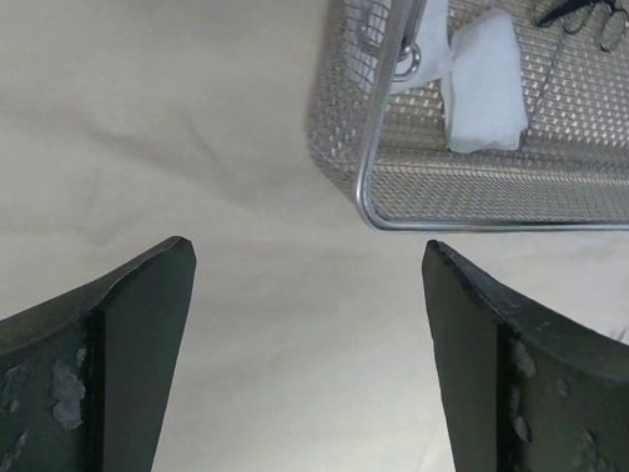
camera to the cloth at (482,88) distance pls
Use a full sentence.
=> The z-distance from the camera to the cloth at (482,88) is 29.6 cm.
